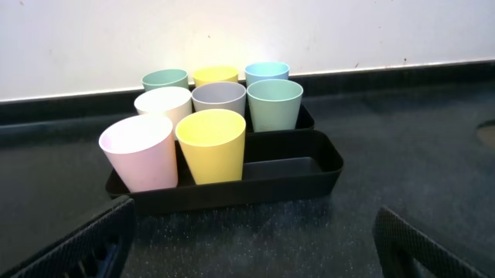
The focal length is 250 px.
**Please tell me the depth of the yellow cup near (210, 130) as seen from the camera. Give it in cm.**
approximately 31.9cm

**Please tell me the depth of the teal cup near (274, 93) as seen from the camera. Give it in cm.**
approximately 41.4cm

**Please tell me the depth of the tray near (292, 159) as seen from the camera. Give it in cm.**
approximately 36.4cm

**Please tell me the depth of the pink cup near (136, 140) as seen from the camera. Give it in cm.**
approximately 30.7cm

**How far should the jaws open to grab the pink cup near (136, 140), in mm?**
approximately 69mm

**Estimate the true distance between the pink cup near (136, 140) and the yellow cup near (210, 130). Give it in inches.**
approximately 3.6in

